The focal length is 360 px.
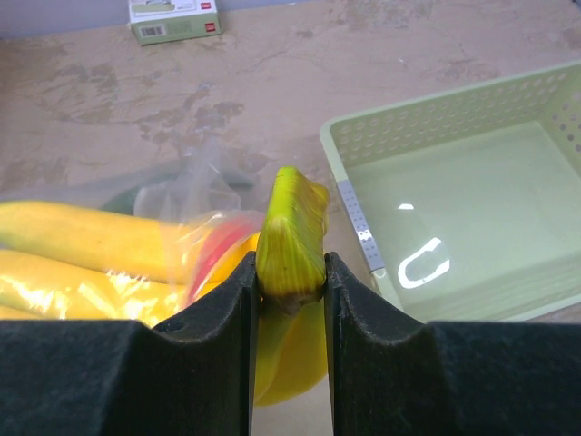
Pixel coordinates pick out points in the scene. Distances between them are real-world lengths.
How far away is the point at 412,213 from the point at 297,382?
26.1 cm

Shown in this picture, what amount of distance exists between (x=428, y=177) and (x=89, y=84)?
1.425ft

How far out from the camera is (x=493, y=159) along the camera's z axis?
40.0 centimetres

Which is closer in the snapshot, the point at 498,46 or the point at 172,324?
the point at 172,324

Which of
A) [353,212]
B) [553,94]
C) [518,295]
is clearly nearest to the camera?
[353,212]

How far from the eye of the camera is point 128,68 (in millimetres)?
462

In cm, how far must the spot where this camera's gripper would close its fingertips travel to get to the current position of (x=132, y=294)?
7.8

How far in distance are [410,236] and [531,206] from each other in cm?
13.8

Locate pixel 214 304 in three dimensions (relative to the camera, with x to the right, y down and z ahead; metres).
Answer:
(-0.021, 0.021, 0.090)

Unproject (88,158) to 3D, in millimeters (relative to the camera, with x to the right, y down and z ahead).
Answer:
(-238, -74, 404)

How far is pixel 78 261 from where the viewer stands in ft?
0.577

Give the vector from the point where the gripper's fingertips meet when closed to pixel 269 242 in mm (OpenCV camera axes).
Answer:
(-7, -10, -38)

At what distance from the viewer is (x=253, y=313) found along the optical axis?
0.102 meters

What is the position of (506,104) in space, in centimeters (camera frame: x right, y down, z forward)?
(22.3, -12.5, 37.5)

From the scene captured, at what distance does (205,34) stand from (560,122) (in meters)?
0.452

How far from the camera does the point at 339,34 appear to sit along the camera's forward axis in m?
0.488

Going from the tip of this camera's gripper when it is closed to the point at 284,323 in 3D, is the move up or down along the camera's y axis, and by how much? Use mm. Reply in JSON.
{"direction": "down", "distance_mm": 20}

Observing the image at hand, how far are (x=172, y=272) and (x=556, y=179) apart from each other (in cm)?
41.5

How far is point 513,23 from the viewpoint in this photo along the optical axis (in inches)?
19.65

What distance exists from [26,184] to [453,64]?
0.538 metres

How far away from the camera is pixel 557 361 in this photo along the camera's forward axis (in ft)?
0.106

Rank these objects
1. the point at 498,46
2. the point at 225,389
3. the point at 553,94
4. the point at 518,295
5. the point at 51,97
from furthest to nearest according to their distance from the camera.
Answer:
the point at 498,46 → the point at 51,97 → the point at 553,94 → the point at 518,295 → the point at 225,389

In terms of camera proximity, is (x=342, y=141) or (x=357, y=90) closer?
(x=342, y=141)

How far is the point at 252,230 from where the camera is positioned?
0.169 metres

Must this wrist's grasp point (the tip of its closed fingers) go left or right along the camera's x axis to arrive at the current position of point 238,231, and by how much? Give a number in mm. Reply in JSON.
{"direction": "left", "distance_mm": 26}

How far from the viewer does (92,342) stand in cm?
3.4

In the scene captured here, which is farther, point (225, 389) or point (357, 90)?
point (357, 90)
